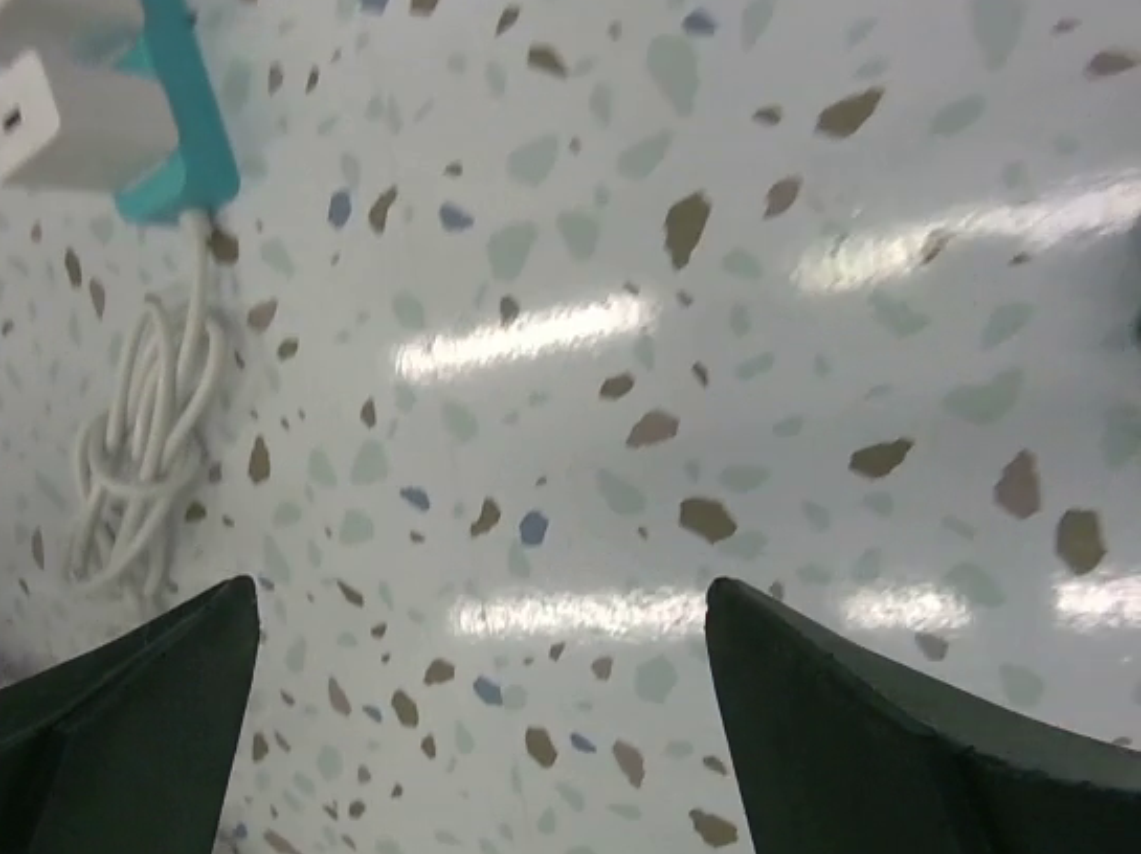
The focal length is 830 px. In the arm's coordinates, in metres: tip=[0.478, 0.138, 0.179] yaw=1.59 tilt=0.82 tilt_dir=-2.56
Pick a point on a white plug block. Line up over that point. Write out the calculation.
White plug block: pixel (59, 124)
Spot straight below the gripper: (720, 460)
Gap right in the picture ≈ -0.219 m
Gap up in the picture ≈ 0.119 m
Picture right, in the arm's axes = (cos(yaw), sin(yaw)) = (cos(1.59), sin(1.59)) = (-0.019, 1.000)
Picture up, in the arm's axes = (-sin(yaw), cos(yaw)) = (-1.000, -0.019)
Move = gap right × picture right + gap up × picture up = -0.219 × (-0.019, 1.000) + 0.119 × (-1.000, -0.019) = (-0.115, -0.221) m
Target = tip + move = (0.478, 0.138) + (-0.115, -0.221) = (0.363, -0.083) m
Length of the move = √((-0.115)² + (-0.221)²) = 0.249 m
Already lined up (within 0.02 m)? 0.249 ≥ 0.02, so no
